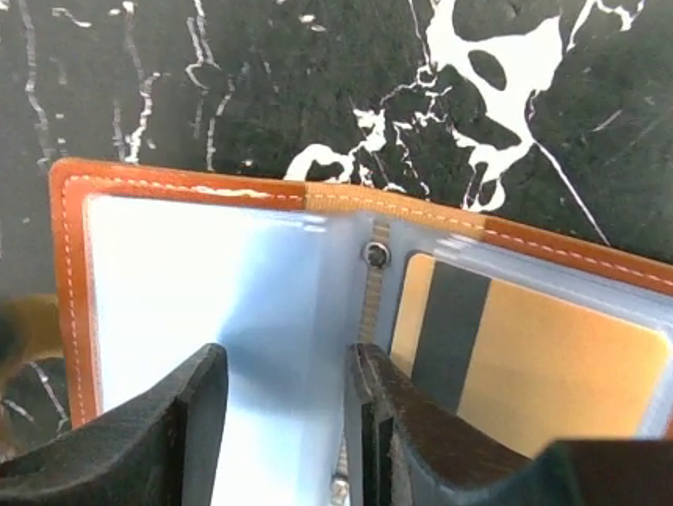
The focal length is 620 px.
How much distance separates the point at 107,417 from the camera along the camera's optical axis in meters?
0.093

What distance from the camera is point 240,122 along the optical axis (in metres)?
0.158

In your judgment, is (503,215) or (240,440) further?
(240,440)

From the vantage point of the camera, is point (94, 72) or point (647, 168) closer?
point (647, 168)

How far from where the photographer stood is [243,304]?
0.482 feet

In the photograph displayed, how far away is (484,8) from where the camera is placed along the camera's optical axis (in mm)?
124

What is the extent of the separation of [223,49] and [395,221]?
0.062 meters

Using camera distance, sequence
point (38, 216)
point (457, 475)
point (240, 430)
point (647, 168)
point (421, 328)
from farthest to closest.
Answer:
point (38, 216) → point (240, 430) → point (421, 328) → point (647, 168) → point (457, 475)

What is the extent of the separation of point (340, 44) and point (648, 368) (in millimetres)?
94

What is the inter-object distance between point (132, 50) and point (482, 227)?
0.105 meters

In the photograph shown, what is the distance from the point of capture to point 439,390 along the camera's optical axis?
0.145 metres

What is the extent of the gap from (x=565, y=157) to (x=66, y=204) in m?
0.115

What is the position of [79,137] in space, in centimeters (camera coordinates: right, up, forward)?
(-7.8, 3.5, 18.6)

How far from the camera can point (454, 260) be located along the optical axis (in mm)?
133

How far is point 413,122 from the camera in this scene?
138 mm

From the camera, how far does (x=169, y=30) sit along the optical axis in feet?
0.523

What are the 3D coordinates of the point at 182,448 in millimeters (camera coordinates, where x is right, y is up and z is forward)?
(-25, -31, 96)

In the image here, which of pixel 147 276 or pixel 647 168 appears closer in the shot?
pixel 647 168

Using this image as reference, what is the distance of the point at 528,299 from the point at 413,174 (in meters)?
0.037

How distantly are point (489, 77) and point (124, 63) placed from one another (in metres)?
0.100

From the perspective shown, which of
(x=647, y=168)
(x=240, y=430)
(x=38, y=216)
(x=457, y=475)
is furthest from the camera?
(x=38, y=216)

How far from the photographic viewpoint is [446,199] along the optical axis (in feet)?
0.457

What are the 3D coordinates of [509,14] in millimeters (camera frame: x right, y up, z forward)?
(34, 46, 123)
